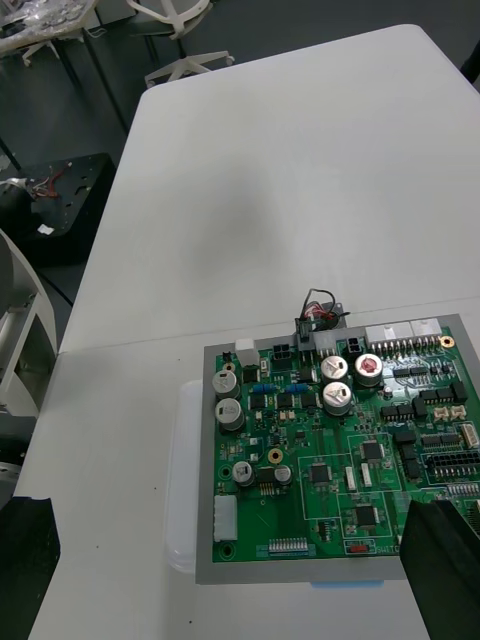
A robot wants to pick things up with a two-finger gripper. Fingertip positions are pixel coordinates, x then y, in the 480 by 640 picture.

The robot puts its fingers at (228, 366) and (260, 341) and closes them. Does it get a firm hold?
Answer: Yes

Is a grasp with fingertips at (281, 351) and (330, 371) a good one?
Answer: No

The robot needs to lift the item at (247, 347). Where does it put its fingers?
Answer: [[230, 379], [265, 336]]

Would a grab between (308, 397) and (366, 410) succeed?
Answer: Yes

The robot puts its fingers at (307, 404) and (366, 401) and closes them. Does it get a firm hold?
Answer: Yes

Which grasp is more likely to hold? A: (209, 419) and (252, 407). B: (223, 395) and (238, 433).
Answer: A

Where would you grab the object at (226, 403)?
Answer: [[211, 426], [252, 410]]

